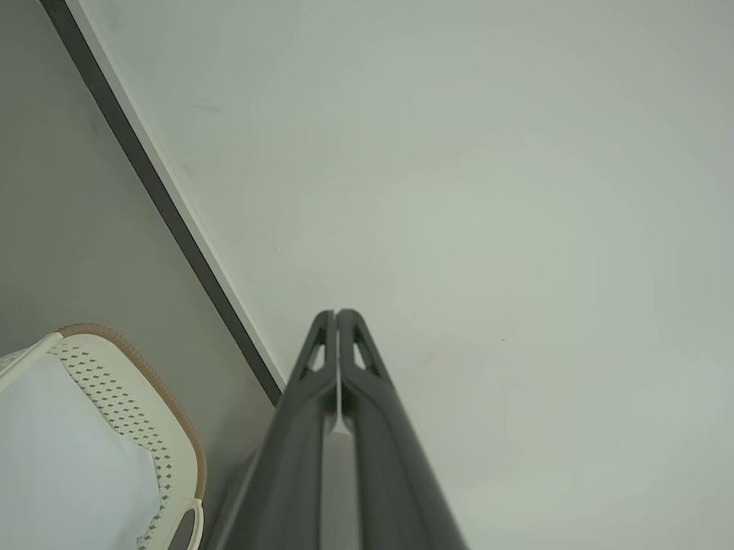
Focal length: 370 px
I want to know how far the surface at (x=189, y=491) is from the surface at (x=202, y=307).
The real-world distance between the surface at (x=189, y=491) and the surface at (x=202, y=307) is approximately 412 mm.
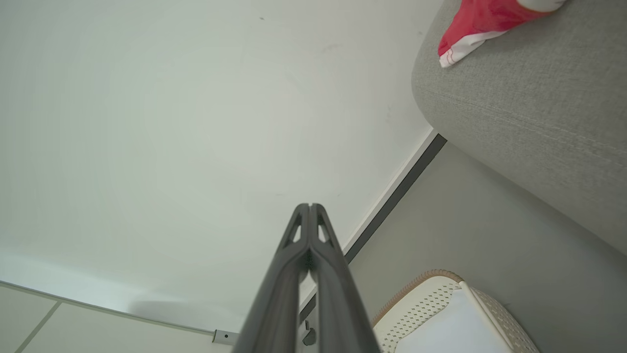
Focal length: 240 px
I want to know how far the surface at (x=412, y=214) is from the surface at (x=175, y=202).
The real-world distance between the surface at (x=412, y=214) and the surface at (x=175, y=202) is approximately 741 mm.
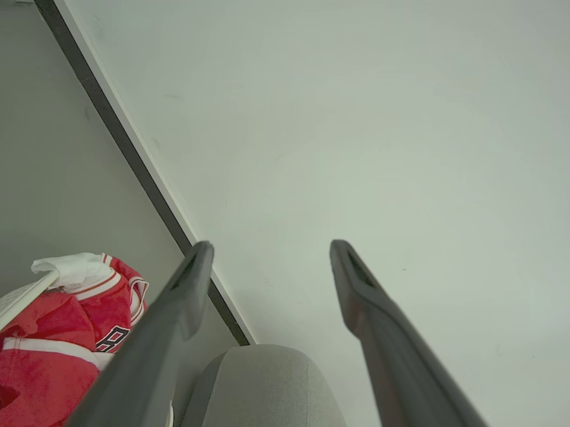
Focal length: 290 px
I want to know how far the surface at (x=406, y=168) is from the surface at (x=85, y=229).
The real-world distance between the surface at (x=406, y=168) and the surface at (x=85, y=229) is approximately 701 mm.
